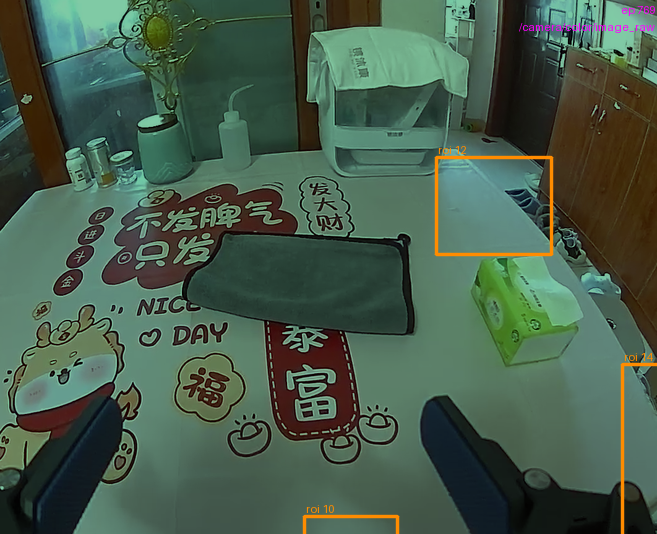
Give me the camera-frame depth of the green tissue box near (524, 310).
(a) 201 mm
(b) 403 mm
b
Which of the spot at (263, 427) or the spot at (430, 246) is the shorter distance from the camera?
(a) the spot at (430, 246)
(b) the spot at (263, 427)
b
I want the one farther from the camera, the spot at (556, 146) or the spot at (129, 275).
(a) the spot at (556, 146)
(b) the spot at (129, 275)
a
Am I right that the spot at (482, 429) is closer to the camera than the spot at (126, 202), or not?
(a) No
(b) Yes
b
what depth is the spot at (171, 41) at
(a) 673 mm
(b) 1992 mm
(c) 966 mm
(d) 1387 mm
a
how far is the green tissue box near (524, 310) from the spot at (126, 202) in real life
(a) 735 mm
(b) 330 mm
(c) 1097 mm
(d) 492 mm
a
